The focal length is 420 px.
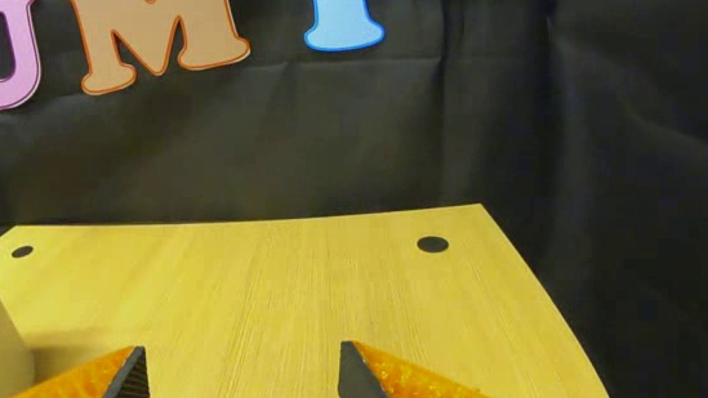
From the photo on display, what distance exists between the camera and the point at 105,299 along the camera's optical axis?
1.930 feet

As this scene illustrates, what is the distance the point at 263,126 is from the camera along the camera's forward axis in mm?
847

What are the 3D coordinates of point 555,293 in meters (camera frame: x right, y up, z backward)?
(0.573, -0.276, -1.050)

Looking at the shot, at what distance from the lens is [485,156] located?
0.95 m

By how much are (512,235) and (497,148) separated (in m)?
0.26

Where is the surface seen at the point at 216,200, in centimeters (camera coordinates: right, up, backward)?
(-29.9, -0.1, -89.1)

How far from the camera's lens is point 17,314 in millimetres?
517

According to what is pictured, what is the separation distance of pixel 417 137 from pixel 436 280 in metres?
0.39

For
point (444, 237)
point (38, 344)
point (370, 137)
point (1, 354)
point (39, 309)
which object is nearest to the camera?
point (1, 354)

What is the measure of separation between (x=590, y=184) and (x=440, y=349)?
0.65 meters

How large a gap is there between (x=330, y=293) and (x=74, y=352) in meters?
0.39

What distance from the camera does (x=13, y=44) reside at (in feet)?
2.10

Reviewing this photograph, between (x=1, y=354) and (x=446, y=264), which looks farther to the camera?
(x=446, y=264)

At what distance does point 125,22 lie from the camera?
69.7 cm

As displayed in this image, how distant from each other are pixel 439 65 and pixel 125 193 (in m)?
0.76

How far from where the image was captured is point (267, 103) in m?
0.83

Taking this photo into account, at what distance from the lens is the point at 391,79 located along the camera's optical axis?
33.61 inches

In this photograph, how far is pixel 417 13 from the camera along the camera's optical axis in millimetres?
810

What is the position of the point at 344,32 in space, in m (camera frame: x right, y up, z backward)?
(0.000, 0.379, -0.803)

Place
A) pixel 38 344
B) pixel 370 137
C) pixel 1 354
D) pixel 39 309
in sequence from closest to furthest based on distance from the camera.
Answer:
pixel 1 354 < pixel 38 344 < pixel 39 309 < pixel 370 137

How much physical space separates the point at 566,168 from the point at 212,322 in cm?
87.2

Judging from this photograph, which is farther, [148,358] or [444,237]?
[444,237]

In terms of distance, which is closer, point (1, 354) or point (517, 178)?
point (1, 354)
